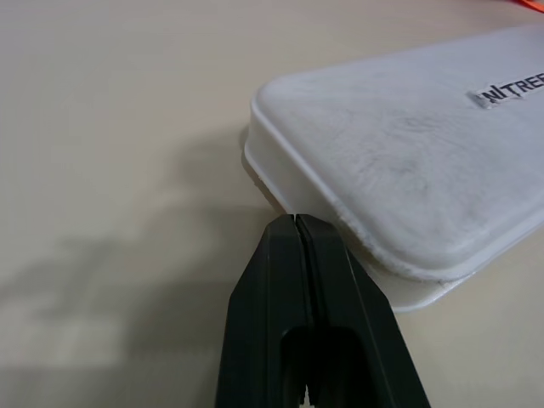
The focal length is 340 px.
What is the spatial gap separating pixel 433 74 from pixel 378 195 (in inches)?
3.11

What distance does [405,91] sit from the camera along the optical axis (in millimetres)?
123

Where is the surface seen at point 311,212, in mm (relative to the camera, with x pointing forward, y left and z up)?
(100, -12, -2)

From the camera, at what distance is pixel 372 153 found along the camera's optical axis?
0.320 ft

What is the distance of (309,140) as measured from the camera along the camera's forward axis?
100 mm

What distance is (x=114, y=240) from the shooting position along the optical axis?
11.7cm

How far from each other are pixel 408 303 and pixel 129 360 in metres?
0.082

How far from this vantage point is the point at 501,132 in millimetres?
114

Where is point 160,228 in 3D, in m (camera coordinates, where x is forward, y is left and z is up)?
(0.121, 0.040, -0.008)

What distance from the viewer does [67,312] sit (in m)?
0.102

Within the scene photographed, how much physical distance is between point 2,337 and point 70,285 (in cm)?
2.1

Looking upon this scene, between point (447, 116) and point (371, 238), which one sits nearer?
point (371, 238)

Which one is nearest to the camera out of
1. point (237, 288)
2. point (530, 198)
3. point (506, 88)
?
point (237, 288)

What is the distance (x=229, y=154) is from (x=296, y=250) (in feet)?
0.278

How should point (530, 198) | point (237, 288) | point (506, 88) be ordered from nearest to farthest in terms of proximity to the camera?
point (237, 288) < point (530, 198) < point (506, 88)

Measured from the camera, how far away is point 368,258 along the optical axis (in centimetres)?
8.4

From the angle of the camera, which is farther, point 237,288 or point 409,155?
point 409,155

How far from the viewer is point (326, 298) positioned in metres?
0.061

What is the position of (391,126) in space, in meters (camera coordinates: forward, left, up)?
(0.108, -0.038, 0.025)

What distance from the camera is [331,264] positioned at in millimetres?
68

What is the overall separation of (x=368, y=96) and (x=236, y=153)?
59 millimetres
